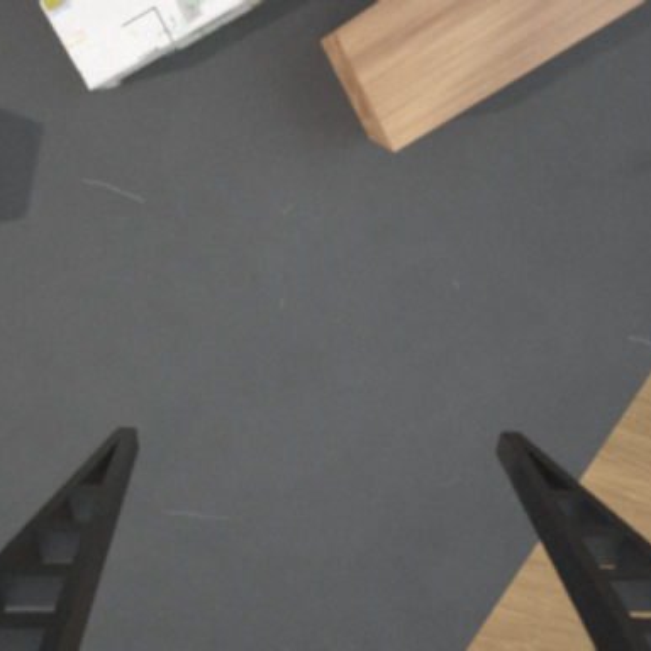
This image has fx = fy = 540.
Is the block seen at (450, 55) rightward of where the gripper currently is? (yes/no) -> yes
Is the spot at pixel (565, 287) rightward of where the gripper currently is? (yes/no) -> yes
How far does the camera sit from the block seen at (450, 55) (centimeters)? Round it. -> 16
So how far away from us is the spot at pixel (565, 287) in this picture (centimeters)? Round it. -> 24
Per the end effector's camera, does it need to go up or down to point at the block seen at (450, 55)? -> up
